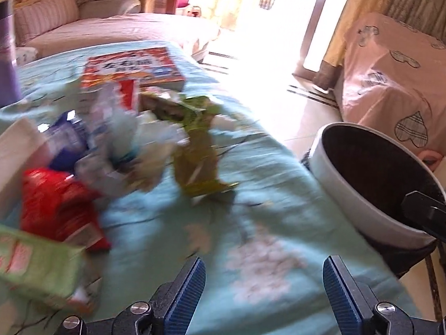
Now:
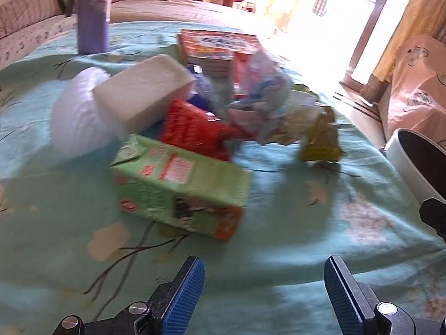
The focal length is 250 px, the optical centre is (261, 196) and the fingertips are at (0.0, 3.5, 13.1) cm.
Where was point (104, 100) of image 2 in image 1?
out of view
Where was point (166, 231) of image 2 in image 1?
[40, 308]
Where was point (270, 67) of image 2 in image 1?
[101, 110]
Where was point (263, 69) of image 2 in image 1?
[97, 113]
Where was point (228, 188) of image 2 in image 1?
[56, 274]
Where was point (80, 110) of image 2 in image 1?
out of view
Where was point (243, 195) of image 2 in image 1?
[70, 281]
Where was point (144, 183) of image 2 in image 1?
[0, 275]
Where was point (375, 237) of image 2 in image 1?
[274, 288]
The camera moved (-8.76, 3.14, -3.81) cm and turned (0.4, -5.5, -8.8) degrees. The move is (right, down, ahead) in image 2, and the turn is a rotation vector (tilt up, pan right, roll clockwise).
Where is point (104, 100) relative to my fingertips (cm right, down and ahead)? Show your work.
Match in image 1: out of view, so can't triangulate
Depth ≈ 14.3 cm
Right of the camera ≈ -11.2 cm
Down from the camera ≈ -6.9 cm
From the fingertips = (right, down, depth) - fingertips = (-11.2, -6.9, 14.3) - (0.0, 3.5, 13.1) = (-11.2, -10.4, 1.2) cm
Between the fingers? no
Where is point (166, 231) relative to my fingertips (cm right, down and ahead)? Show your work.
Match in image 1: (40, 308)
Lens distortion: too large to triangulate
Depth ≈ 16.2 cm
Right of the camera ≈ -6.6 cm
Down from the camera ≈ 2.4 cm
From the fingertips = (right, down, depth) - fingertips = (-6.6, 2.4, 16.2) - (0.0, 3.5, 13.1) = (-6.6, -1.1, 3.1) cm
Between the fingers? no
